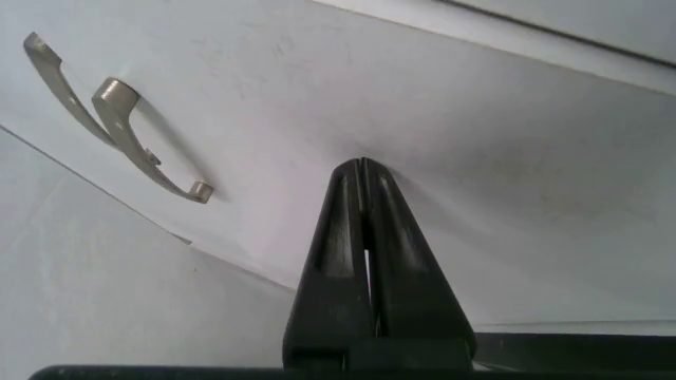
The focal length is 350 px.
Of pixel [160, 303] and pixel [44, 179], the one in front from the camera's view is pixel [160, 303].
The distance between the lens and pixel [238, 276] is 92.1 centimeters.
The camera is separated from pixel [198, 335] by 87.6 centimeters.
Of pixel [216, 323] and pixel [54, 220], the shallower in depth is pixel [216, 323].
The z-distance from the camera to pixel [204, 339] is 87.2 centimeters.
